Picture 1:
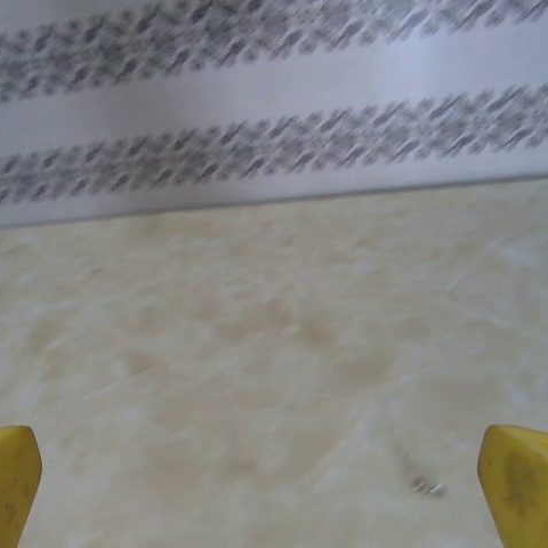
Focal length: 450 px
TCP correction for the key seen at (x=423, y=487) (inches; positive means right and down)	4, 7
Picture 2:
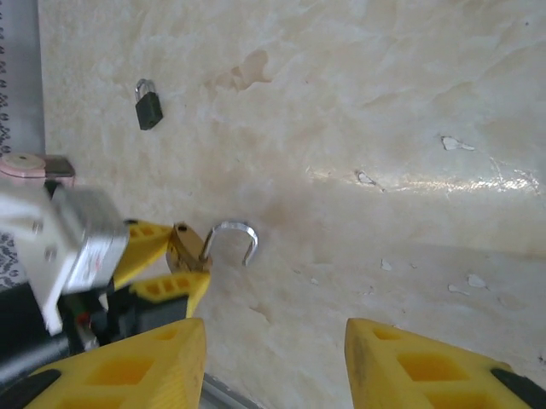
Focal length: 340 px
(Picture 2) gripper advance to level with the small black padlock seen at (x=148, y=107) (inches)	11
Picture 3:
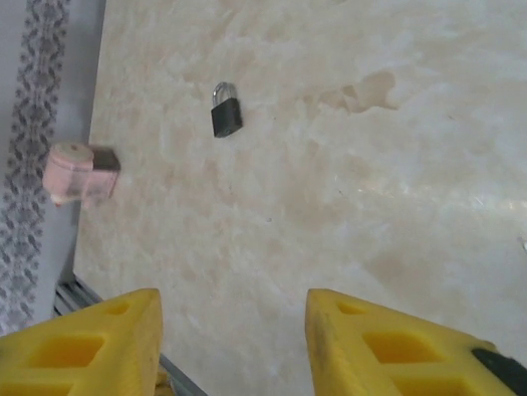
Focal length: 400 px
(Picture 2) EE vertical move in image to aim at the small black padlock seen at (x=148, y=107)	up
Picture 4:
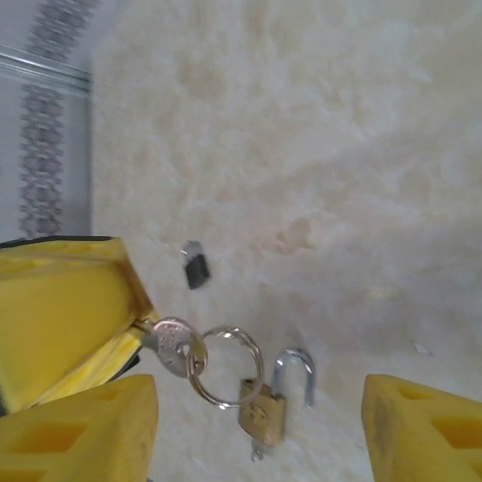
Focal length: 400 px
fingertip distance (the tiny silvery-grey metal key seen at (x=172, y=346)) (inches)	1
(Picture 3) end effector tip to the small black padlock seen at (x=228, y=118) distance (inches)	11
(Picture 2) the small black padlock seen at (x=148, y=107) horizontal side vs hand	left
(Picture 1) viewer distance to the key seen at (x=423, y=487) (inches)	11
